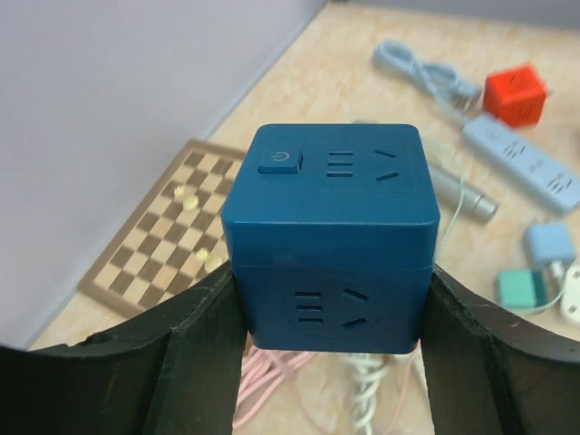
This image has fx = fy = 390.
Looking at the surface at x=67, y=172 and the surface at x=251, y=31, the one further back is the surface at x=251, y=31.
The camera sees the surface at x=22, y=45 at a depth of 19.1 inches.
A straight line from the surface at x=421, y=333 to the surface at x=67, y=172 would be 22.6 inches long.
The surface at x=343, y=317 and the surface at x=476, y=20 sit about 28.8 inches from each other.
